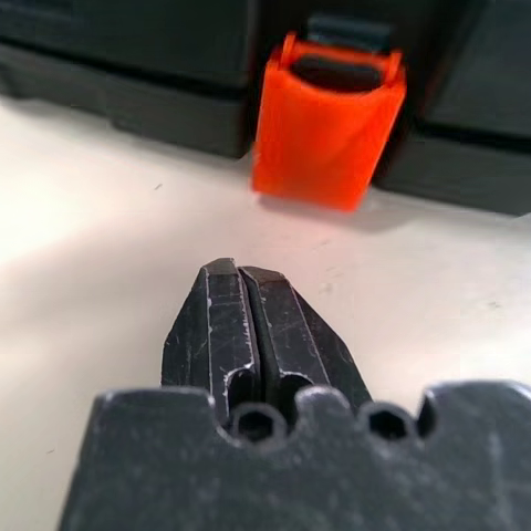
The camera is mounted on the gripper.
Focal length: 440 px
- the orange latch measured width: 2.7cm.
